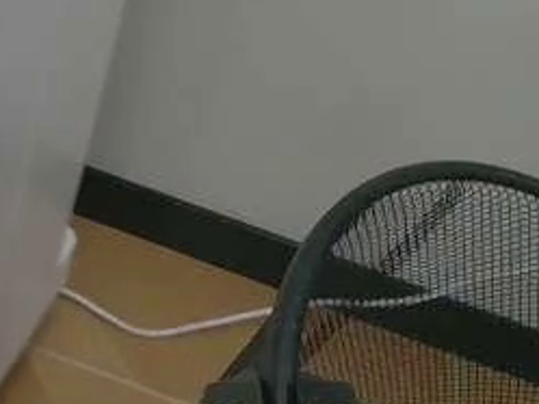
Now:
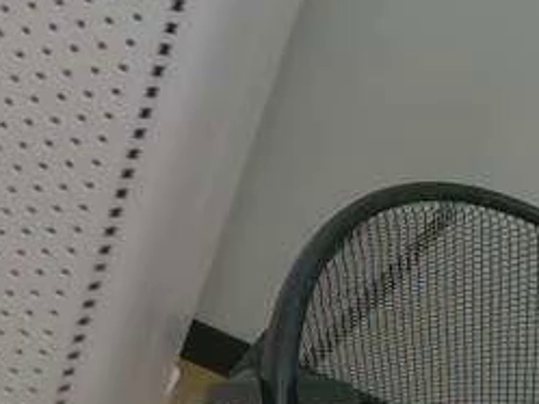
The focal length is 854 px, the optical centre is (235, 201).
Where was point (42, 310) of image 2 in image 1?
out of view
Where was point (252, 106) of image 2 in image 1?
out of view
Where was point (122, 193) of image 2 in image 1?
out of view
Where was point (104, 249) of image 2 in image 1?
out of view
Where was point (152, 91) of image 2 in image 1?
out of view
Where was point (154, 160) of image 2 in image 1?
out of view
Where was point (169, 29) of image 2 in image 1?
out of view
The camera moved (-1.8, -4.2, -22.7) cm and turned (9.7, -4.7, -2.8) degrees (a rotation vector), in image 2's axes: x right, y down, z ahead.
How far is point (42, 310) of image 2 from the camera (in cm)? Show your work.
Match in image 1: out of view, so can't triangulate
Depth: about 58.3 cm
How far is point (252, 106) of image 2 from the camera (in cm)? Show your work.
Match in image 1: out of view, so can't triangulate
Depth: about 72.5 cm
